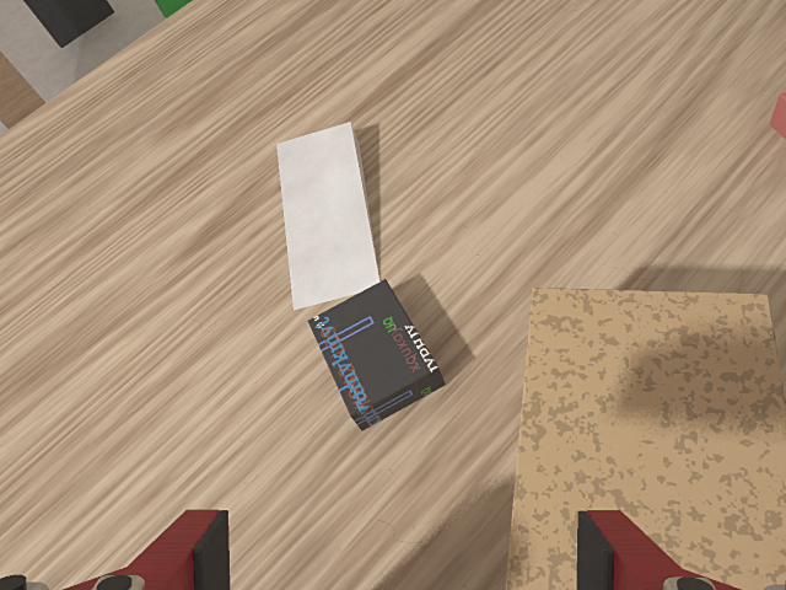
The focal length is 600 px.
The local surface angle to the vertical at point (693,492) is 90°.
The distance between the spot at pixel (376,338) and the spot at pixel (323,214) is 0.119 metres.
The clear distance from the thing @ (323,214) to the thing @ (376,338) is 0.012 metres.
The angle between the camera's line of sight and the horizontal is 53°.
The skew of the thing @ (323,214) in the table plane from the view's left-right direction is 82°.
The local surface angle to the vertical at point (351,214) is 81°.
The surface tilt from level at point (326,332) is 0°.
